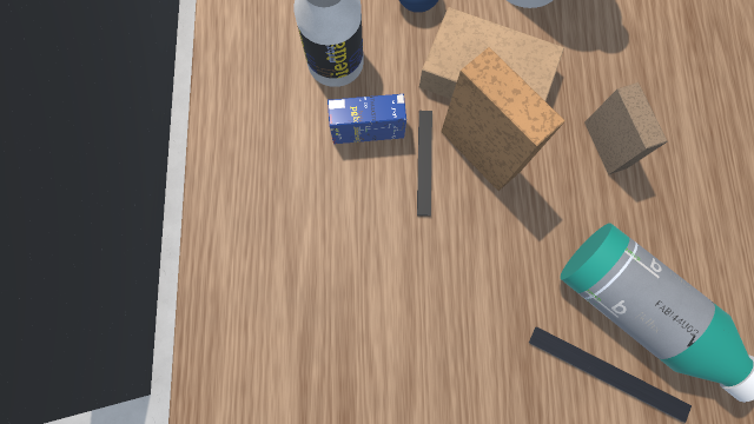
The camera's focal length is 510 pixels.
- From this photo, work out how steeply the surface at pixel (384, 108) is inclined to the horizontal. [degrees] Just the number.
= 0
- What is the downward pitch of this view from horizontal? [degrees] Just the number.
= 77
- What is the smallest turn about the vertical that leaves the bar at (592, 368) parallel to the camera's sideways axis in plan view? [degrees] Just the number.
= 27
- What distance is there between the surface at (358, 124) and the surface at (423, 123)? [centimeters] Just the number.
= 6.5
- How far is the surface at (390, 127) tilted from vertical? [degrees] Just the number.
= 0
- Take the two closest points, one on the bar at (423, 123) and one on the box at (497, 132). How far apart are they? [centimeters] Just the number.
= 0.8
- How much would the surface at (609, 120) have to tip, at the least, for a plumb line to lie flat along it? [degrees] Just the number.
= 0
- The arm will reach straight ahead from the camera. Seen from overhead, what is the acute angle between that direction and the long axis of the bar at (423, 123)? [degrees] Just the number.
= 2
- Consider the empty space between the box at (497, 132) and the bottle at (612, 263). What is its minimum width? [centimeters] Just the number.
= 7.3
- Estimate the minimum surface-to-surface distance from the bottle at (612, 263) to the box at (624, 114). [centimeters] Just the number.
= 5.0
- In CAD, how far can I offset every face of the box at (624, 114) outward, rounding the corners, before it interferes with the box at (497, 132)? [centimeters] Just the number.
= 6.7
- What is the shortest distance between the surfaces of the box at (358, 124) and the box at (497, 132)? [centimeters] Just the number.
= 3.1
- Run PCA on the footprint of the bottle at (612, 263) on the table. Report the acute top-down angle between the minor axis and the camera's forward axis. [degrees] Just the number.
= 41
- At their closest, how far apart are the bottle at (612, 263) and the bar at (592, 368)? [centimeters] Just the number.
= 1.9
